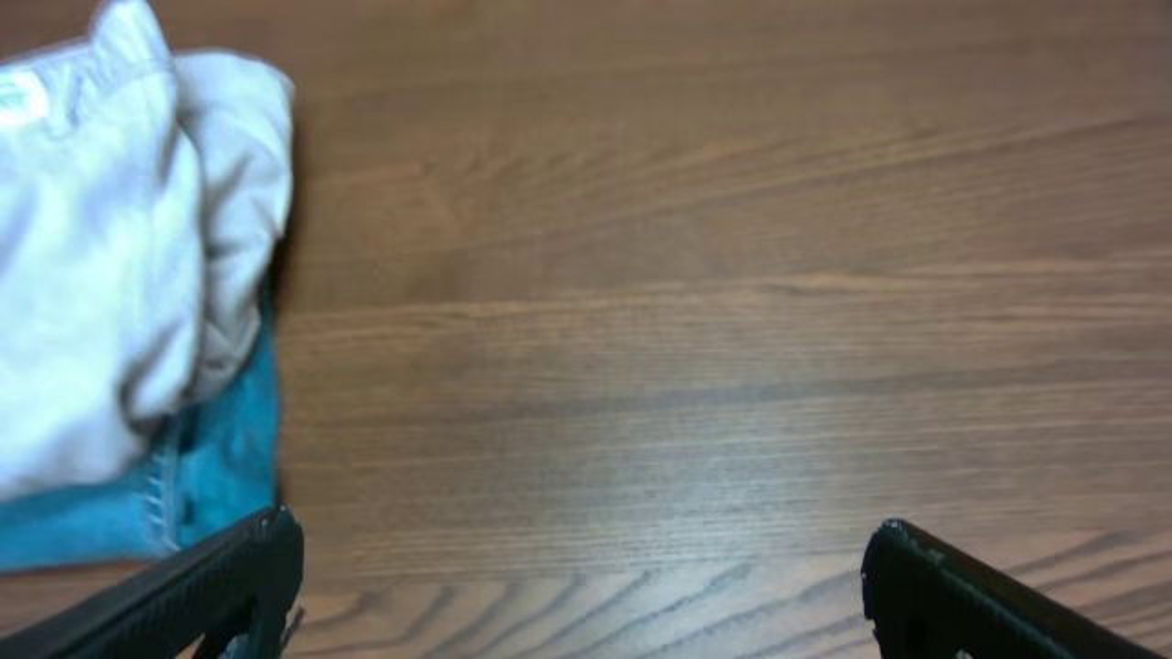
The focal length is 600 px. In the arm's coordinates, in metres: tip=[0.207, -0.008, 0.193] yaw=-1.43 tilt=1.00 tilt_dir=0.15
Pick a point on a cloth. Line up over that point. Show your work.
Cloth: at (149, 172)
Going straight down, the gripper lands at: (589, 634)
Offset right in the picture: about -0.224 m
Offset up in the picture: about 0.201 m
Picture right, in the arm's axes = (cos(yaw), sin(yaw)) = (cos(-1.43), sin(-1.43)) = (0.140, -0.990)
Picture up, in the arm's axes = (-sin(yaw), cos(yaw)) = (0.990, 0.140)
Move = offset right * picture right + offset up * picture up = -0.224 * (0.140, -0.990) + 0.201 * (0.990, 0.140) = (0.168, 0.250) m
Goal = tip + move = (0.207, -0.008) + (0.168, 0.250) = (0.375, 0.242) m
Length of the move = sqrt(0.168^2 + 0.250^2) = 0.301 m
Lined up to begin with (within 0.02 m)? 0.301 >= 0.02, so no
